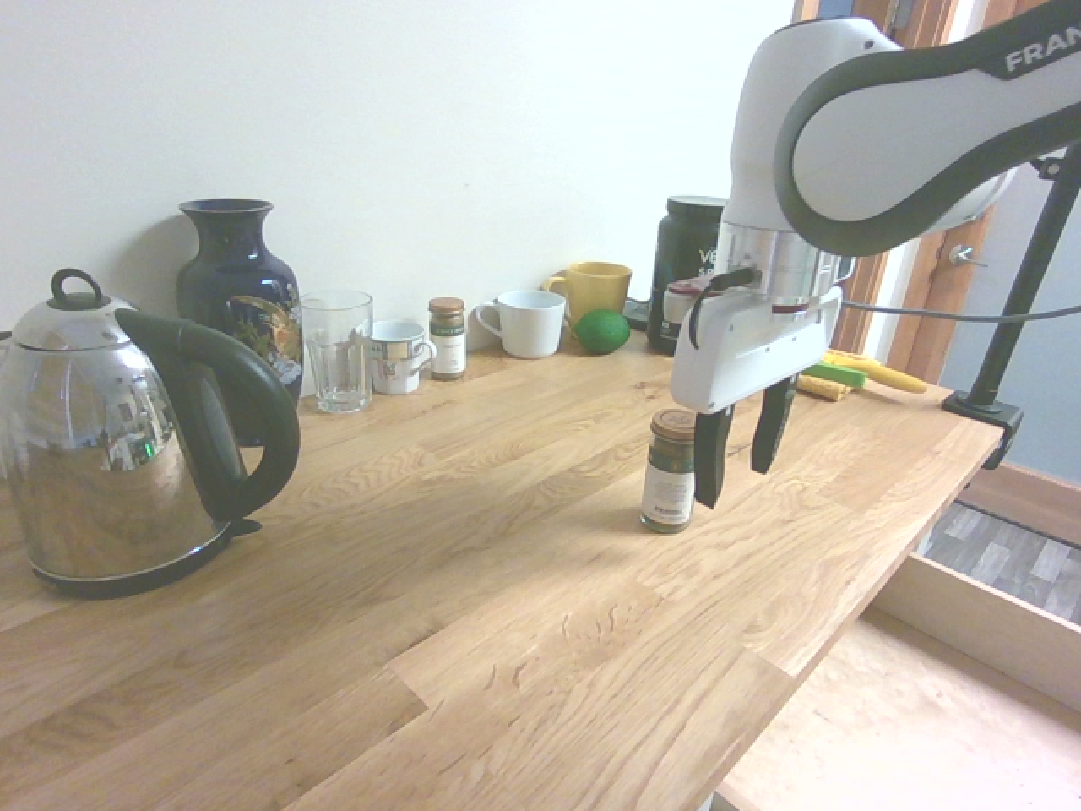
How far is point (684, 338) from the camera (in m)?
0.47
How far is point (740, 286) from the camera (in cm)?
47.8
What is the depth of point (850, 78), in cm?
33.2
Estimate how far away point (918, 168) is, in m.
0.32
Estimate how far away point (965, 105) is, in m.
0.30
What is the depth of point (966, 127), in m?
0.30
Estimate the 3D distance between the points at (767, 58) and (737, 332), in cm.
18.1
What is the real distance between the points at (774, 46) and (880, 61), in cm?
12.8
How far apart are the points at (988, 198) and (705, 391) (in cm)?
20.2
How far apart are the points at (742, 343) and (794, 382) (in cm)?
12.7
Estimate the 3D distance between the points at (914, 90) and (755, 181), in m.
0.15
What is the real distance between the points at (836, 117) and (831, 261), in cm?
16.0
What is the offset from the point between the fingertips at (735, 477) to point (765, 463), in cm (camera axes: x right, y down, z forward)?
3.4, -1.0, 2.0
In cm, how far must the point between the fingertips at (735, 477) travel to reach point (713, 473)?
5.8
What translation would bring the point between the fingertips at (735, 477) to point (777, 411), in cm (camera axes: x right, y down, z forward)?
3.7, -5.8, -0.2
